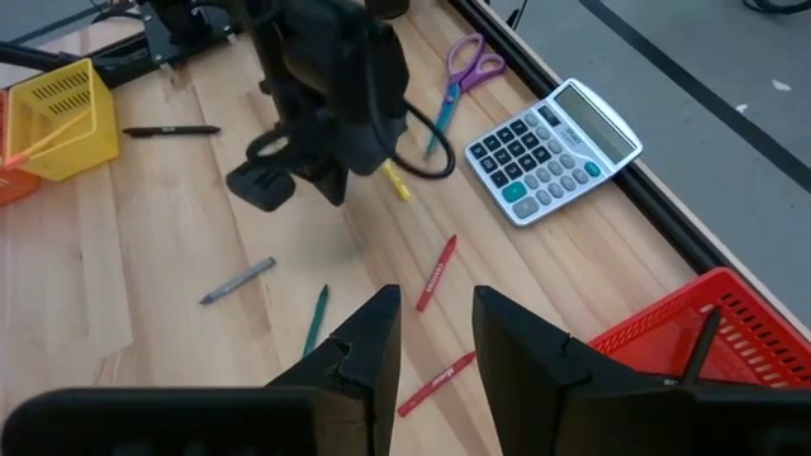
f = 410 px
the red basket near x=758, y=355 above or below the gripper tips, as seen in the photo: below
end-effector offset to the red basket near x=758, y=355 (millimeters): 276 to the right / 153 down / 176 forward
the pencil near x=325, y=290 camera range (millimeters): 418
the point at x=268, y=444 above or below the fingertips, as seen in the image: below
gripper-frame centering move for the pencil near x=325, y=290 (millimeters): 89 to the left / 148 down
